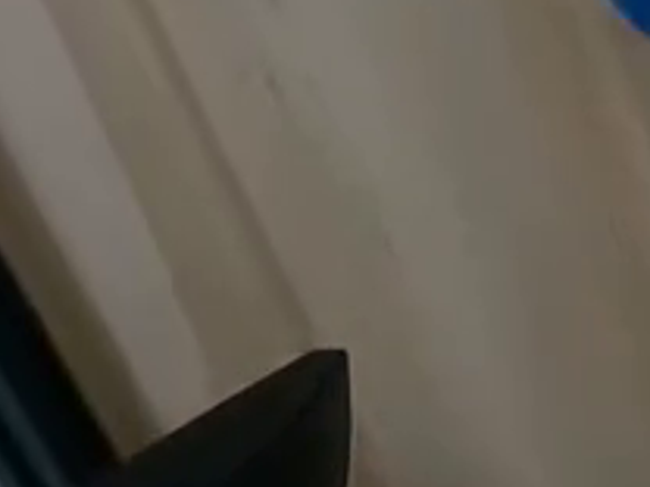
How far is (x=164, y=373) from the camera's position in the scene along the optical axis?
27.1 cm

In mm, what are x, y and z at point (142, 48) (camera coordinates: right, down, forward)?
(-40, -44, 241)

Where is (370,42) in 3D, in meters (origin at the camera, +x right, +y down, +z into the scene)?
(0.011, -0.044, 0.224)

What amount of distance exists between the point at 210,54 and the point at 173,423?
98mm

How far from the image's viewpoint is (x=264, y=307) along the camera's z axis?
25.6 cm

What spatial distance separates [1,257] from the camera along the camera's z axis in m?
0.27

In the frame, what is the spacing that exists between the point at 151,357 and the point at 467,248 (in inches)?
3.46

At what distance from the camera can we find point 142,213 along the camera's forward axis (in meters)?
0.26

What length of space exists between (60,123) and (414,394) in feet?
0.35

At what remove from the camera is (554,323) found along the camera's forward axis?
0.23 m

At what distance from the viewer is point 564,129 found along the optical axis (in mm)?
217

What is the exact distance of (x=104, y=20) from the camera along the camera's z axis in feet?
0.79

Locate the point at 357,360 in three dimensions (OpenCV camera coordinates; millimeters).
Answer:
(9, 29, 253)

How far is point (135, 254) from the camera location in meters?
0.26

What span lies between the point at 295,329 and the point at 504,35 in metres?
0.09

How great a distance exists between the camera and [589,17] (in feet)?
0.68

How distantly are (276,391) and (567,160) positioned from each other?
14.0cm

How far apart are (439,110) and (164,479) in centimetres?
15.9
